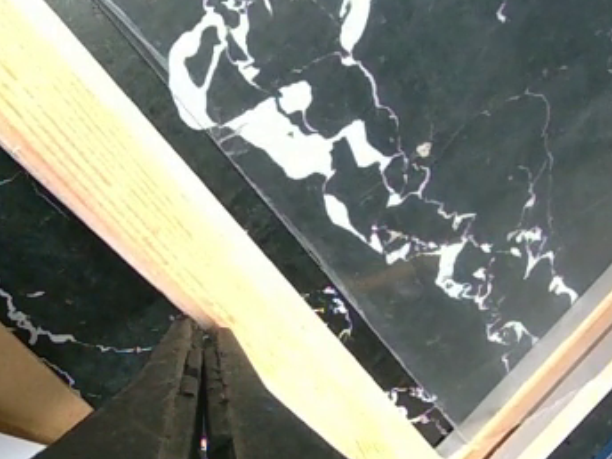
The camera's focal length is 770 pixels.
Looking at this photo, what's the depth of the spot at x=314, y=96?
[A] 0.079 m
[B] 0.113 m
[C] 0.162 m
C
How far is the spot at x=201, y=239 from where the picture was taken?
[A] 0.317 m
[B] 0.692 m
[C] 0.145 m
C
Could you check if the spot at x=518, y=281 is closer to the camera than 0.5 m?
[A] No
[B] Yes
B
